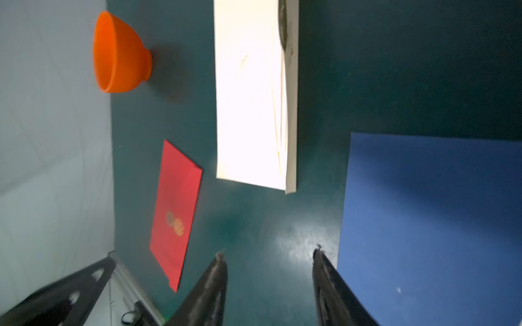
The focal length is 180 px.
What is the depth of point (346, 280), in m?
0.146
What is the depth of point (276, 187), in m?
0.180
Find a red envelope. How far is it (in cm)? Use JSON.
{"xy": [180, 173], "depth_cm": 28.2}
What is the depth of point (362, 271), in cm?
13.8
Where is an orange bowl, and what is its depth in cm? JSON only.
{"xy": [122, 57], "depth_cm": 26.3}
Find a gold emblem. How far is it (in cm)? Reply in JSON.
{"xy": [174, 223], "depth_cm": 30.0}
